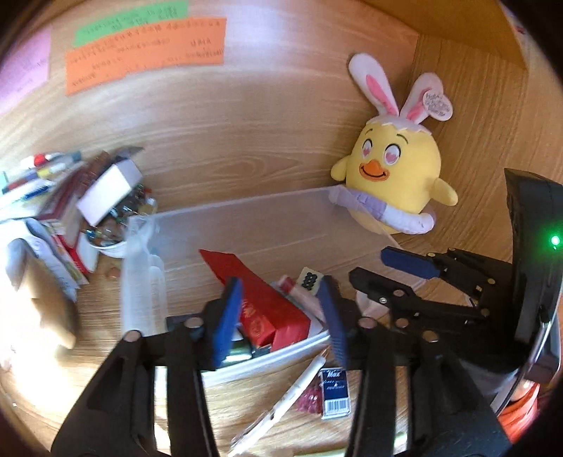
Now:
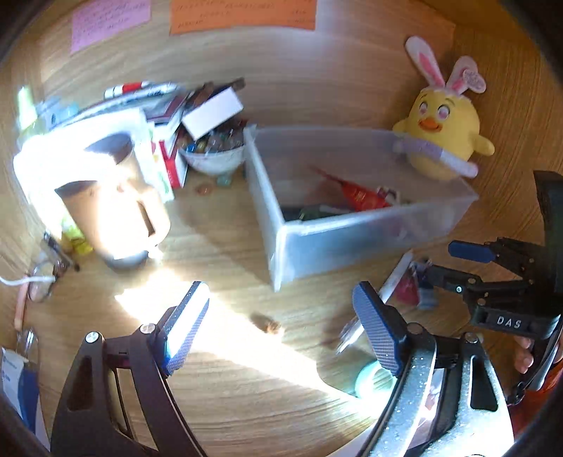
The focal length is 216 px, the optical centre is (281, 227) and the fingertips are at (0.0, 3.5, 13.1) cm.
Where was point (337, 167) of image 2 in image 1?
[249, 243]
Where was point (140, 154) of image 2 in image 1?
[44, 254]
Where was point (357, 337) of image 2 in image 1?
[252, 444]
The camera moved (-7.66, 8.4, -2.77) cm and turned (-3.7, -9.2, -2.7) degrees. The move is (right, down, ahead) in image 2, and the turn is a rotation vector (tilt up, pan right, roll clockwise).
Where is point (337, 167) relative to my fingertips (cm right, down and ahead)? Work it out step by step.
In image 1: (249, 243)
Lens distortion: small
Without the rotation = (249, 243) rotated by (3.7, 9.2, 2.7) degrees = (284, 228)
Disparity in y = 228 - 167 = 61 px
Pixels from centre = 228 - 227 = 1 px
Depth = (focal length * move down - pixels from centre * move ahead) / disparity = (216 * 8.4 - 1 * (-2.77)) / 61 = (1814.4 - (-2.77)) / 61 = 1817.17 / 61 = 29.8 cm
Right of the camera: about 8.1 cm
Down from the camera: about -8.6 cm
Offset = (right, down, depth) - fingertips = (8.1, -8.6, 29.8) - (0.0, 3.5, 13.1) = (8.1, -12.1, 16.7) cm
Would closing now pinch that exact spot? no
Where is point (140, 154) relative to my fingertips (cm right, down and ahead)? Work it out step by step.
In image 1: (44, 254)
Lens distortion: too large to triangulate
Depth: about 18.3 cm
Right of the camera: about -14.8 cm
Down from the camera: about -7.7 cm
Offset = (right, down, depth) - fingertips = (-14.8, -7.7, 18.3) - (0.0, 3.5, 13.1) = (-14.8, -11.2, 5.2) cm
Would closing now pinch that exact spot? no
